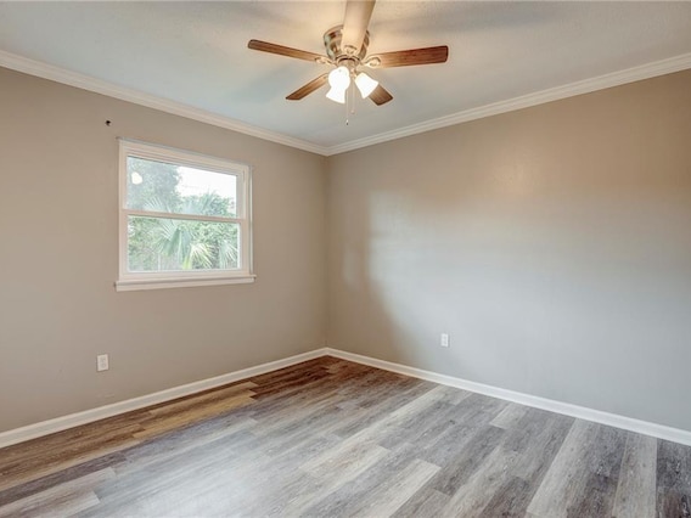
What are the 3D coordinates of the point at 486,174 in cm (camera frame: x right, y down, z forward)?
(126, -76, 331)

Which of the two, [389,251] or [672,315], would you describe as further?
[389,251]

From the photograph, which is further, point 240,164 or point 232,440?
point 240,164

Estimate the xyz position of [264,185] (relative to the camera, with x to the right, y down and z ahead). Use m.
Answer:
(-0.87, -0.79, 3.89)

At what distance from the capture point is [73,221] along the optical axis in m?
2.61

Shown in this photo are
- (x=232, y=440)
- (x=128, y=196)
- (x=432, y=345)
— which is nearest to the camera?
(x=232, y=440)

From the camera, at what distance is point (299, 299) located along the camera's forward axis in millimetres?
4271

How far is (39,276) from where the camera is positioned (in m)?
2.47

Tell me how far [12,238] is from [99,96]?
1.20 metres

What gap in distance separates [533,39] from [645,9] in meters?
0.52

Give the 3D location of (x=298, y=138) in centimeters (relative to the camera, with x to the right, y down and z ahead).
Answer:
(-53, -136, 408)

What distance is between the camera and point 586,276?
2820mm

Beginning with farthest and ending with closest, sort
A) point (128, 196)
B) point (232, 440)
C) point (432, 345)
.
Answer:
1. point (432, 345)
2. point (128, 196)
3. point (232, 440)

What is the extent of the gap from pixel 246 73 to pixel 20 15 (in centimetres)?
125

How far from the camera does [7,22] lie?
6.57 feet

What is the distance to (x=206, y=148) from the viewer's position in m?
3.38

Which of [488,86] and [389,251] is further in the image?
[389,251]

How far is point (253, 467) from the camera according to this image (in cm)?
215

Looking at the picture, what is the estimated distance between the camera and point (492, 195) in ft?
10.8

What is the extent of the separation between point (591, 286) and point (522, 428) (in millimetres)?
1186

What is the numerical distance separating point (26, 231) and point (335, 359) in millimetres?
3169

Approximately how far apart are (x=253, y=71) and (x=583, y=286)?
2.93m

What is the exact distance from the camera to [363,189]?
13.8 feet
